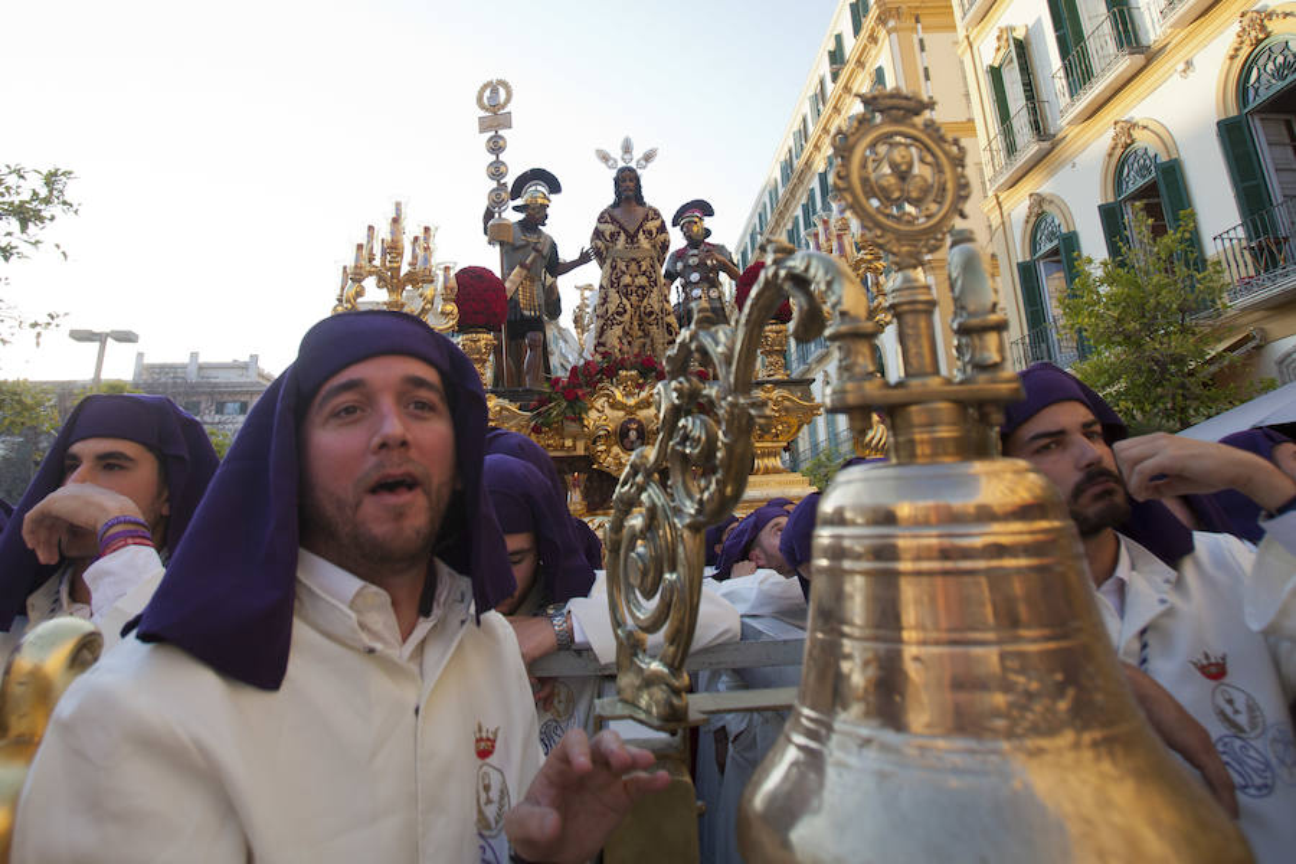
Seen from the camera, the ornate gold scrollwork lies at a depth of 1.36m.
